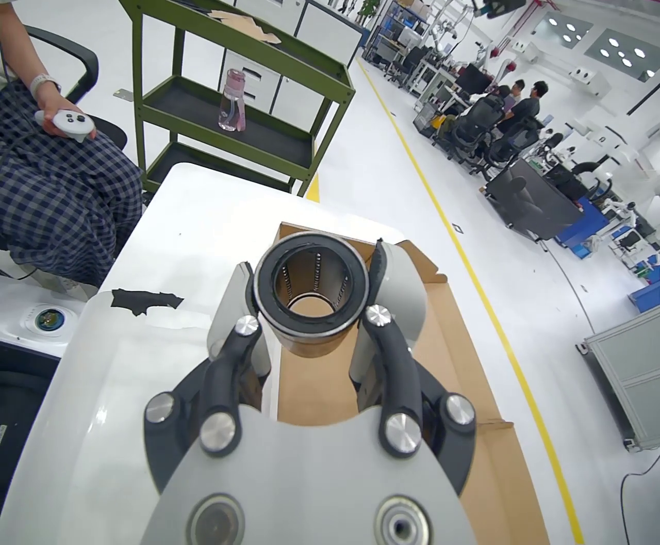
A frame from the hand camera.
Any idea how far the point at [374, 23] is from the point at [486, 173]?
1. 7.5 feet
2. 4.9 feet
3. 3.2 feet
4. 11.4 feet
4.

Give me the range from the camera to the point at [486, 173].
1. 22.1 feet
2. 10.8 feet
2.

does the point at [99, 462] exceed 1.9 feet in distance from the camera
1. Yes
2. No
2.

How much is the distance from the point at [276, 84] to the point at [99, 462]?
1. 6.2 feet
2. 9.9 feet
1.

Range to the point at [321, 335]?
0.3 feet

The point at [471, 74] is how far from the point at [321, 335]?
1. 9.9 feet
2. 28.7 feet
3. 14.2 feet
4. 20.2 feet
3.

